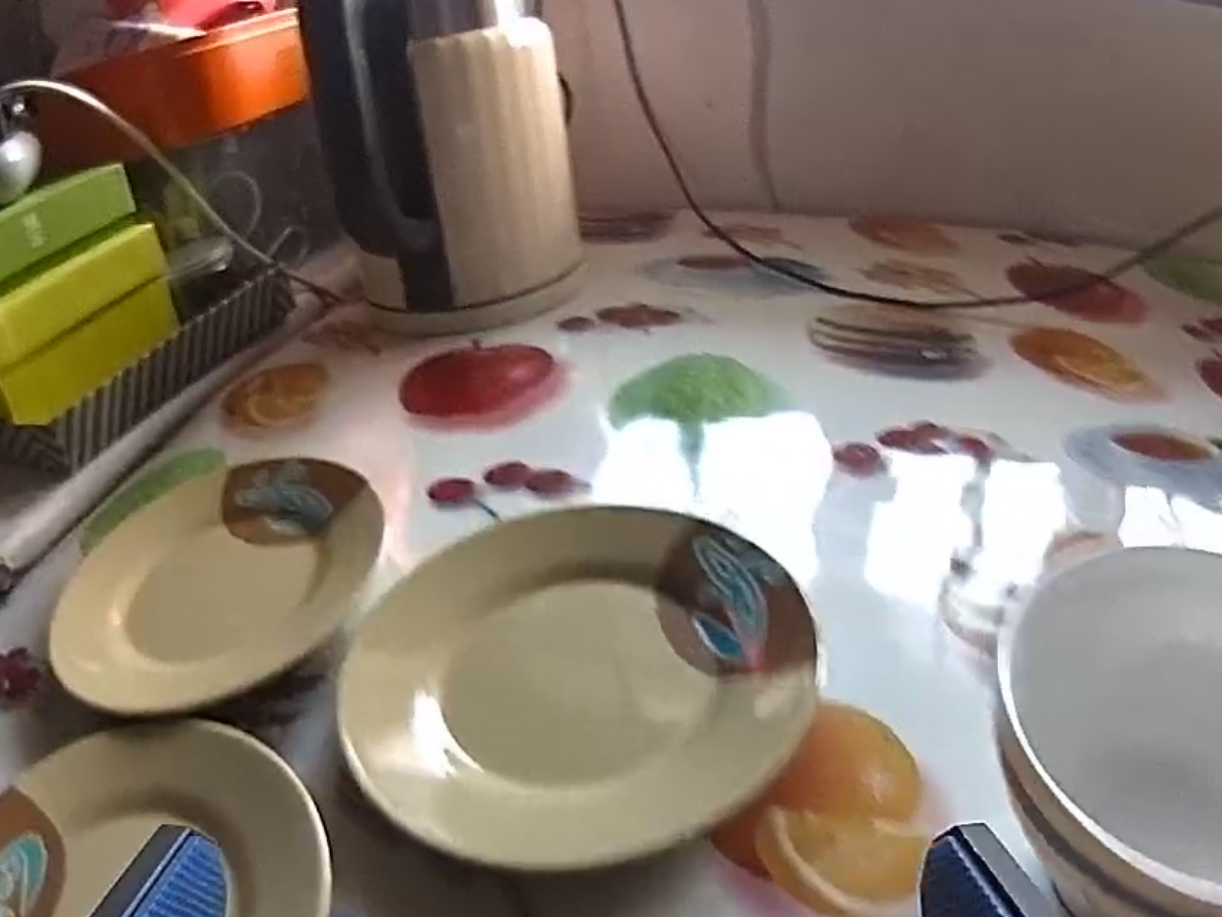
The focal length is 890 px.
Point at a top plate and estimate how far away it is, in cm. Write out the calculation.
Pixel: (580, 684)
Edges: (338, 726), (817, 650)
Span in pixels = sqrt((817 - 338)**2 + (726 - 650)**2) = 485 px
True span ~ 14.4 cm
Distance = focal length * true span / span in pixels = 890 * 14.4 / 485 = 26.4 cm
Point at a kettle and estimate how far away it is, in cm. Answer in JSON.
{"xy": [436, 77], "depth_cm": 41.8}
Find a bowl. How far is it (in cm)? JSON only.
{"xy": [1206, 744], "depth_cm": 18.4}
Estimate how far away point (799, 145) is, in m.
0.594
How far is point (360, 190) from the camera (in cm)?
40.4
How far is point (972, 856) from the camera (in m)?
0.098
